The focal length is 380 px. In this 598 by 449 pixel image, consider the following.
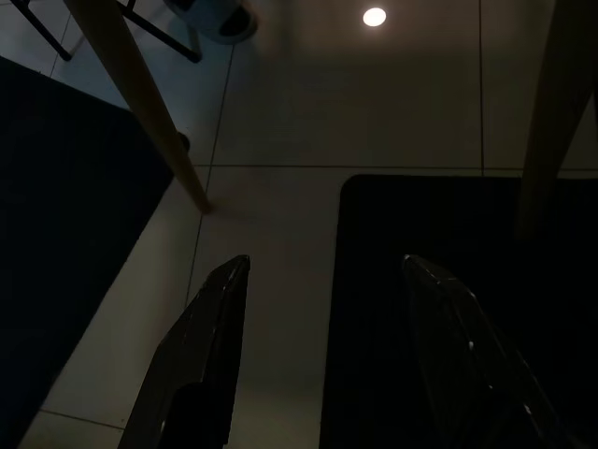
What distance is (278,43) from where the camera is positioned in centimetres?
90.3

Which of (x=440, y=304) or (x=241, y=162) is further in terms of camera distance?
(x=241, y=162)

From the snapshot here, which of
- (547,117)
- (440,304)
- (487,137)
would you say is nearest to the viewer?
(440,304)

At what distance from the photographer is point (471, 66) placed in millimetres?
787

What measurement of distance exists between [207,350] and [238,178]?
77.9 cm

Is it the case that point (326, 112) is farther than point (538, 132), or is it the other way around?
point (326, 112)

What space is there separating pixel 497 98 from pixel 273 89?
0.48 metres

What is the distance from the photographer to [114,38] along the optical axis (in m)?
0.41

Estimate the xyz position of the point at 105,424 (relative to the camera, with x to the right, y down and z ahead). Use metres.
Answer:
(-0.391, 0.402, 0.743)

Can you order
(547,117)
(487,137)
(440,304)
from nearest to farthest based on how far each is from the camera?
1. (440,304)
2. (547,117)
3. (487,137)

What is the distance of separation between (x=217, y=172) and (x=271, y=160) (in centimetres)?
12.7

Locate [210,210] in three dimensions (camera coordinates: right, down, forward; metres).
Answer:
(-0.196, -0.030, 0.822)

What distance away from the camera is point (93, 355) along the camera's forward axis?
2.585 feet

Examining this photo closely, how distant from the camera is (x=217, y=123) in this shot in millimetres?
879

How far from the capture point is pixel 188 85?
930 mm

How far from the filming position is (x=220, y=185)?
83.5 centimetres

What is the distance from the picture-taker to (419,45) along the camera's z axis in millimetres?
826

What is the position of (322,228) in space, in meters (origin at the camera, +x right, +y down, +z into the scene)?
(0.045, 0.010, 0.758)

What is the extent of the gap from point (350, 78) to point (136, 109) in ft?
1.65

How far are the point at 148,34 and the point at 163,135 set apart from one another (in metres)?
0.63

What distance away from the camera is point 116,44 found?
41.4 cm

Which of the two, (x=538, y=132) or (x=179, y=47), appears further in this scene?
(x=179, y=47)

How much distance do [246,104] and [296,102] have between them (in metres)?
0.12
